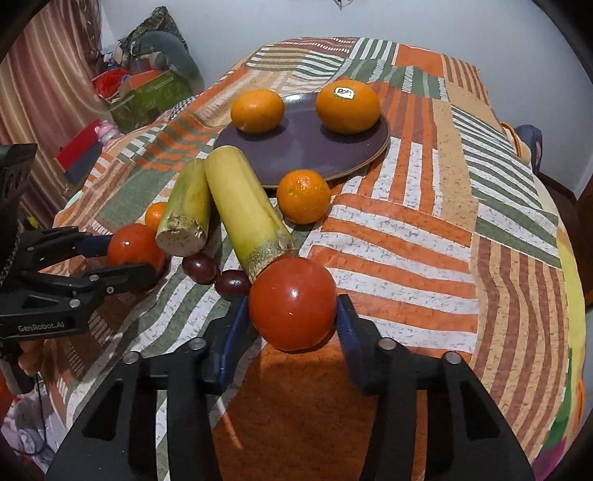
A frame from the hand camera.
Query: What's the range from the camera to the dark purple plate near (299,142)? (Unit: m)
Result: 0.230 meters
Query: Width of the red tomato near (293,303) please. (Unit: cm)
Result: 4.1 centimeters
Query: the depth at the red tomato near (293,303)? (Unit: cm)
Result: 9.4 centimeters
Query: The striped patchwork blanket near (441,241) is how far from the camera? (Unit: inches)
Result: 5.4 inches
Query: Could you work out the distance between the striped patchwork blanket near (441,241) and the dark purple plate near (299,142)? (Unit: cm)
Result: 17.3 centimeters
